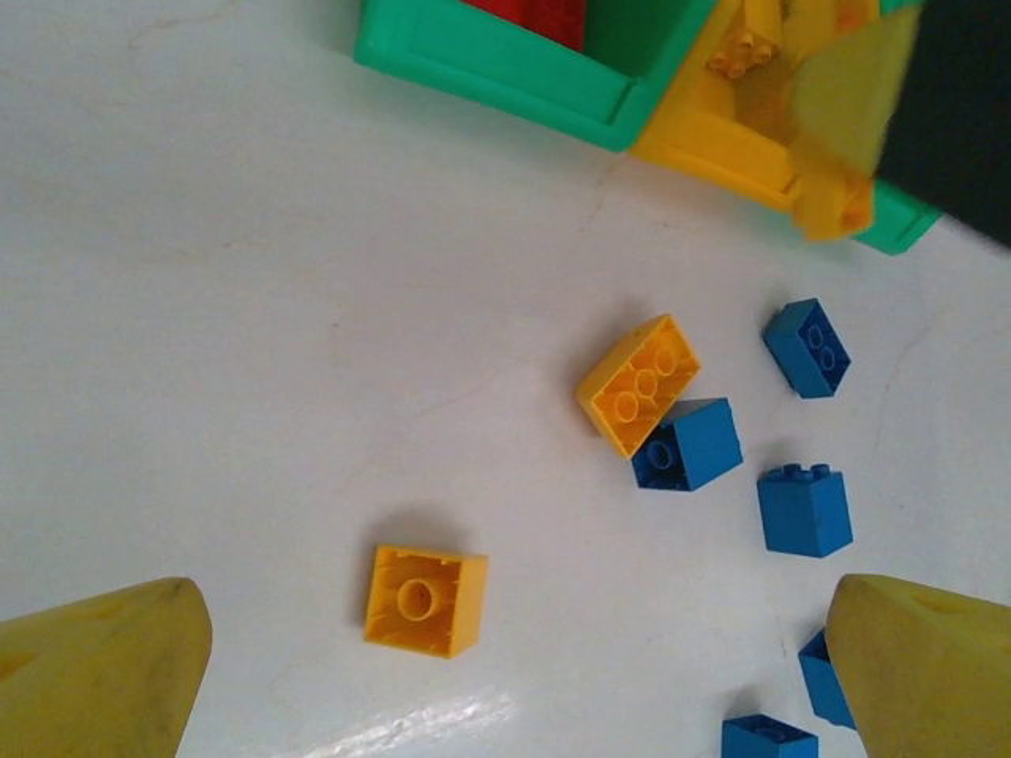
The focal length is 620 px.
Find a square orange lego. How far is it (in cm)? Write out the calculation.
Position in the image: (427, 596)
Edges: (370, 595), (481, 609)
Apparent span = sqrt((481 - 370)^2 + (609 - 595)^2) = 112 px
Real span: about 3.8 cm
Distance from the camera = focal length * real span / apparent span = 620 * 3.8 / 112 = 21.0 cm
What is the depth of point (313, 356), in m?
0.211
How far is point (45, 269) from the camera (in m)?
0.172
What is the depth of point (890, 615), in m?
0.079
